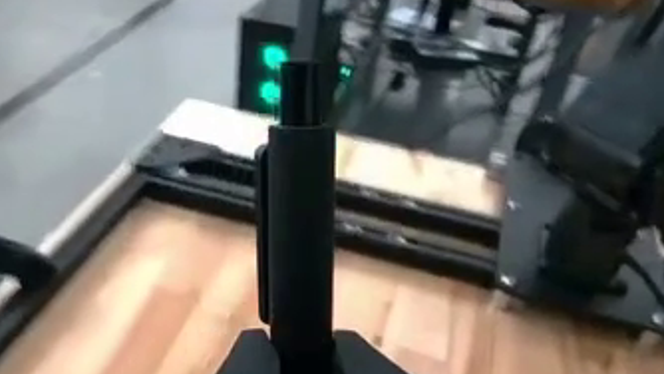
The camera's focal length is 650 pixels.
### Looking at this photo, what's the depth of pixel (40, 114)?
230.7 centimeters

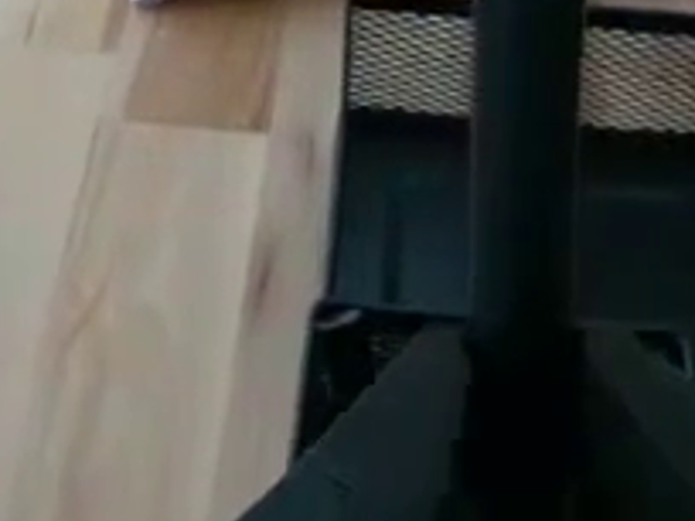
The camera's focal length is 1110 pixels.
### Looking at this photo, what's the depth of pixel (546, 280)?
9.8 centimeters

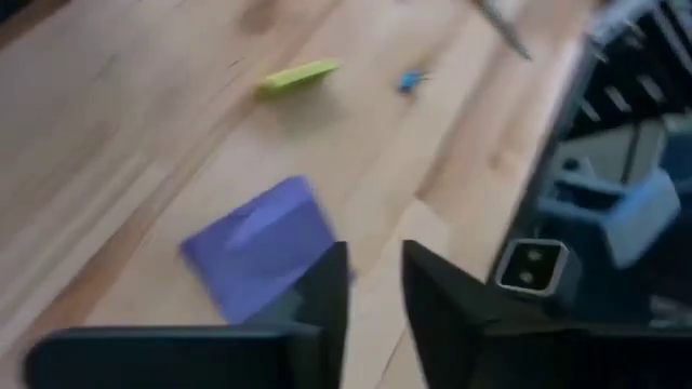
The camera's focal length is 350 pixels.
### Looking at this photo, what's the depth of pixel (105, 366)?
3.6 centimeters

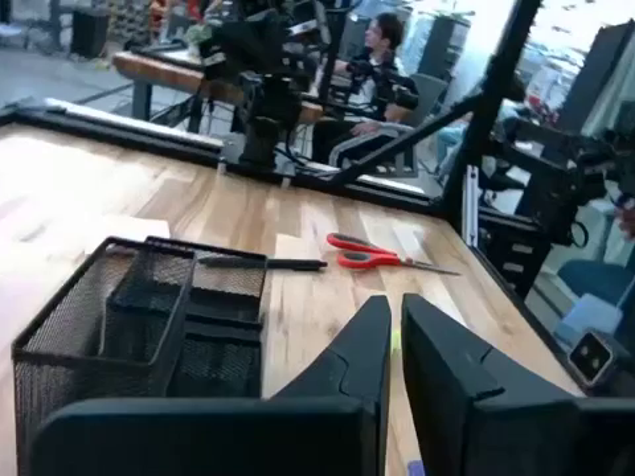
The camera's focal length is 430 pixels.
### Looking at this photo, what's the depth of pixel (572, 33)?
238.8 centimeters

